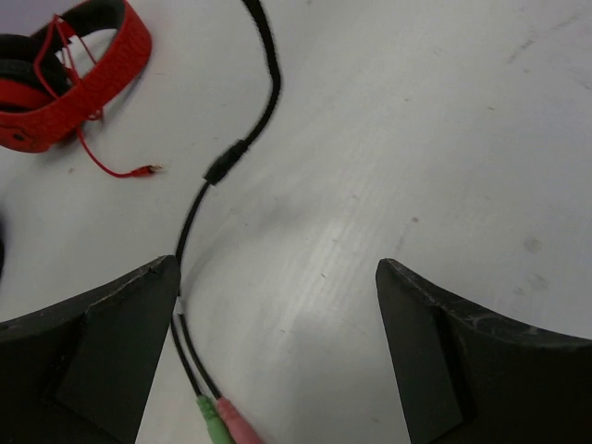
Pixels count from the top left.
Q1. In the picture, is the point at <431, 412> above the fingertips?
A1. No.

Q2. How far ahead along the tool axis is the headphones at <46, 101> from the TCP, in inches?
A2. 8.3 in.

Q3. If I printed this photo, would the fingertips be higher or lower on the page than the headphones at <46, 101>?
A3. Lower.

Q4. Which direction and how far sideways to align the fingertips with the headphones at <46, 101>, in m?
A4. Left by 0.216 m.

